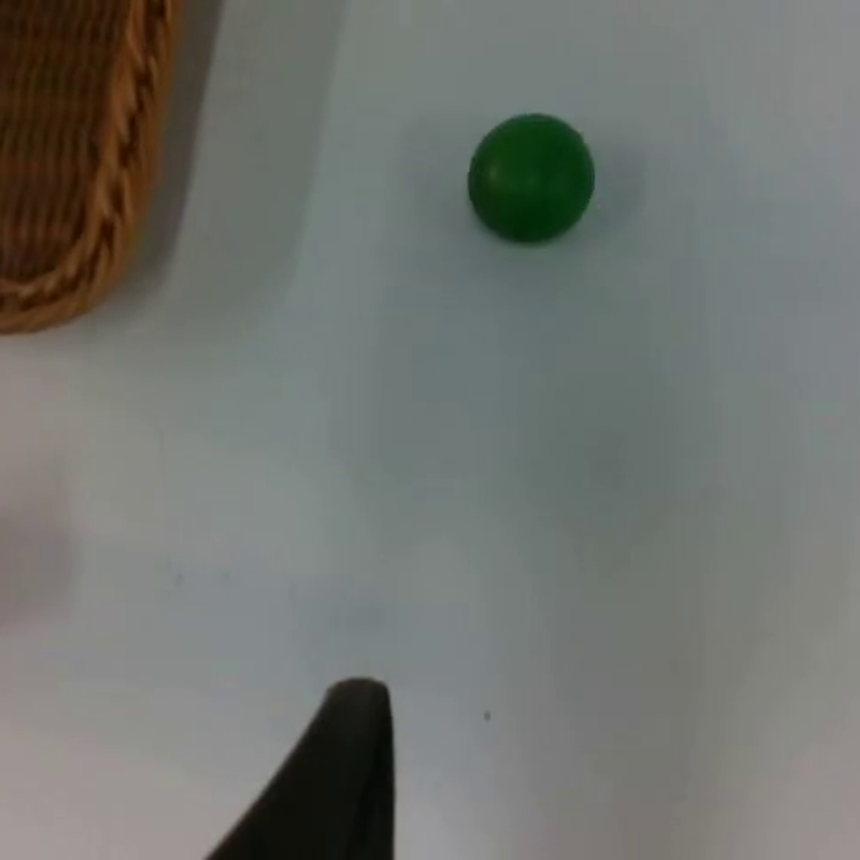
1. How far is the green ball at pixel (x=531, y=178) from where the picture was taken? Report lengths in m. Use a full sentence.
Seen from the camera, the green ball at pixel (x=531, y=178) lies at a depth of 0.370 metres.
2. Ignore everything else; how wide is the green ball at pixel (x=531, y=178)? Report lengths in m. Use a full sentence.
The breadth of the green ball at pixel (x=531, y=178) is about 0.043 metres.
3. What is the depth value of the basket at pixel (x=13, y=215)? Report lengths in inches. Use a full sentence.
In camera coordinates, the basket at pixel (x=13, y=215) has a depth of 15.4 inches.
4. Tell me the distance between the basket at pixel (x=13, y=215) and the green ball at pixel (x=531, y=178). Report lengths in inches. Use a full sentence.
Taking depth into account, the basket at pixel (x=13, y=215) and the green ball at pixel (x=531, y=178) are 7.2 inches apart.
